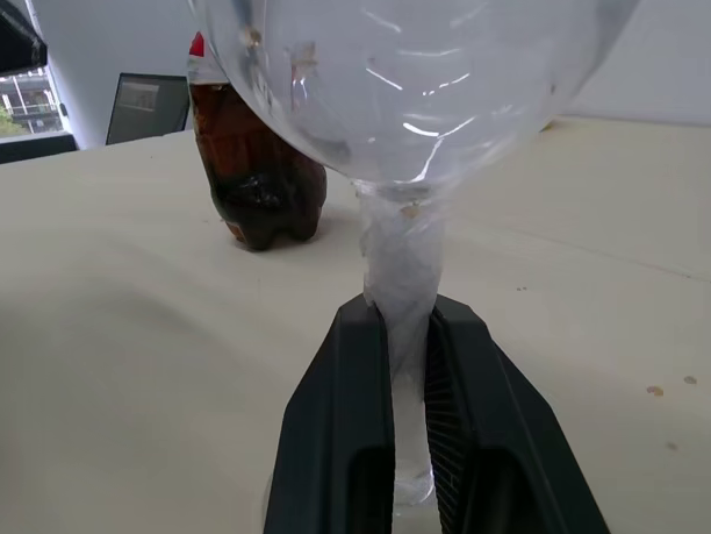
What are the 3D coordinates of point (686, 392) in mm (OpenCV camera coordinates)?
(104, 40, 146)

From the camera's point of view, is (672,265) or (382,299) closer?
(382,299)

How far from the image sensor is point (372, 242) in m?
0.078

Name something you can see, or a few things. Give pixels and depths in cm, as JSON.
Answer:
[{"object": "bottle", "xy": [259, 182], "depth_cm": 24.6}]

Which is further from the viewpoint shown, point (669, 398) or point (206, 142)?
point (206, 142)

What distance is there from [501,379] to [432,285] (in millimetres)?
20

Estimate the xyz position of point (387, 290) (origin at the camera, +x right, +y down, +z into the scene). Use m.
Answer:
(0.005, 0.004, 0.079)

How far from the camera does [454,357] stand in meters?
0.071

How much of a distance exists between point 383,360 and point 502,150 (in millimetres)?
41

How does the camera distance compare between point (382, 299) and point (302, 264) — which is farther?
point (302, 264)

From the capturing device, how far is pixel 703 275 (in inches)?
8.30

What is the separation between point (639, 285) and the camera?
8.08 inches

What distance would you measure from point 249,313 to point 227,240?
0.095m

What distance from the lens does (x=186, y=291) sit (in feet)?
0.748

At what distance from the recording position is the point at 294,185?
25.4cm

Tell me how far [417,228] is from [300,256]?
0.619 ft

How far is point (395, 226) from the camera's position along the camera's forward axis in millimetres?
75

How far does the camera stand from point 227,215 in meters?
0.254
